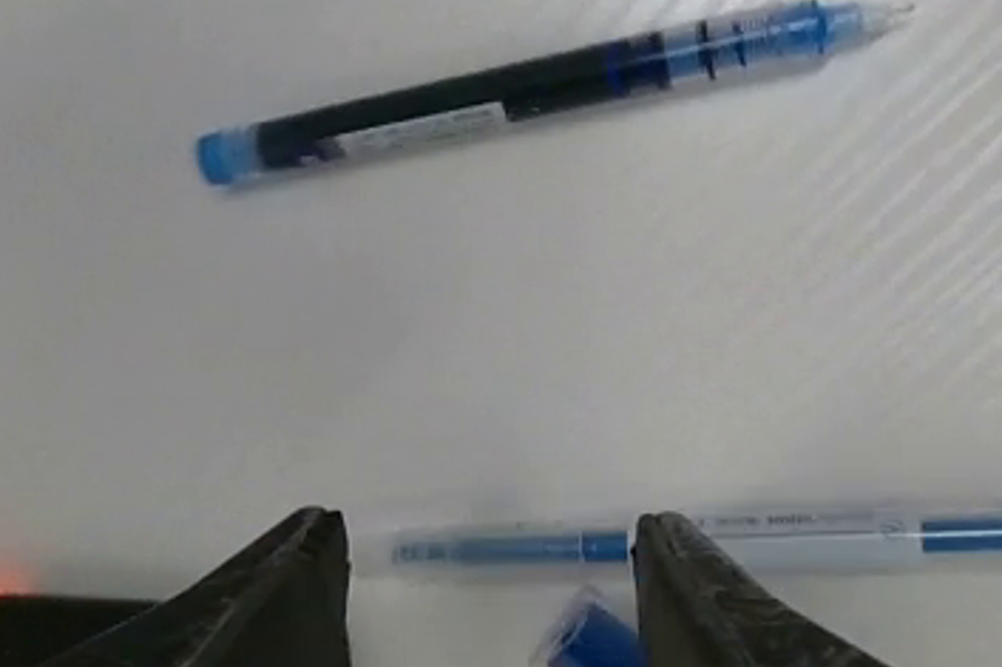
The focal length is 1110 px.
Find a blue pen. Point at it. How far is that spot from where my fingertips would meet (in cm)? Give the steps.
Where the fingertips would meet: pixel (481, 531), depth ≈ 14.9 cm
Blue pen: pixel (796, 32), depth ≈ 17.6 cm
Forward = object depth - fingertip depth = 17.6 - 14.9 = 2.7 cm
Right of the fingertips ≈ 4.9 cm
Down from the fingertips ≈ -7.6 cm
Distance = √(forward² + right² + down²) = √(2.7² + 4.9² + (-7.6)²) = 9.4 cm
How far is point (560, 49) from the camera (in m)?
0.187
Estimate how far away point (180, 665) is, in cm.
9.1
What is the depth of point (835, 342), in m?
0.183
